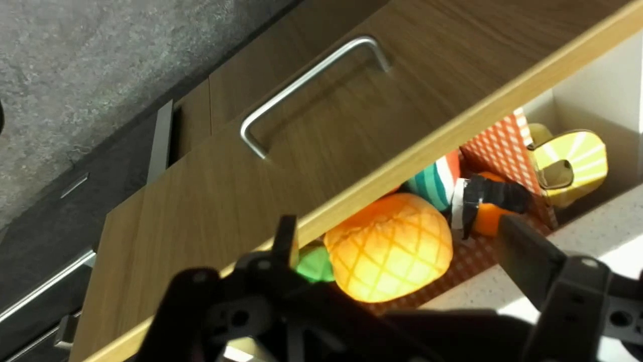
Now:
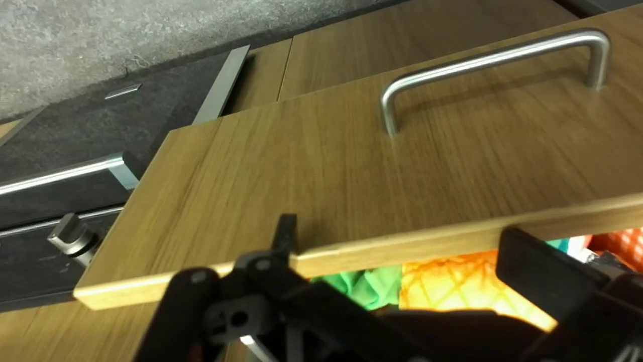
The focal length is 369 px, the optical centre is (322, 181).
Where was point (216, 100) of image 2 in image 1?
[159, 160]
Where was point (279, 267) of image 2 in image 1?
on the gripper
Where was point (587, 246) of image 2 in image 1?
[459, 175]
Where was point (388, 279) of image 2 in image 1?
[318, 263]
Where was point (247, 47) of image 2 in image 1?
[171, 101]
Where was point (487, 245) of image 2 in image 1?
[341, 220]
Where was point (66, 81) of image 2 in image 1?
[20, 193]
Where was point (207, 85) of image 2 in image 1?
[146, 150]
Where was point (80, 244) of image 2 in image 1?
hidden
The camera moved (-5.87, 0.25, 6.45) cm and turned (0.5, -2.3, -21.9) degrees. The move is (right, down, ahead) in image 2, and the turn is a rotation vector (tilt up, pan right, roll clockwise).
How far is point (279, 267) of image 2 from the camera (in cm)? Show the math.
Match in image 1: it moves with the camera, so can't triangulate
Depth by eye ~ 11.4 cm
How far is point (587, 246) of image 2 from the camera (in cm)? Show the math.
Match in image 1: (459, 175)
Lens distortion: small
Corrected for the turn = (459, 175) rotated by (-0.5, 2.3, 21.9) degrees = (467, 233)
Parallax in x = 467 - 587 = -120 px
Pixels from centre = 467 - 322 = 145 px
Depth = (focal length * move right - pixels from centre * move ahead) / parallax = (369 * (-5.87) - 145 * 6.45) / (-120) = (-2166.03 - 935.25) / (-120) = -3101.28 / (-120) = 25.8 cm
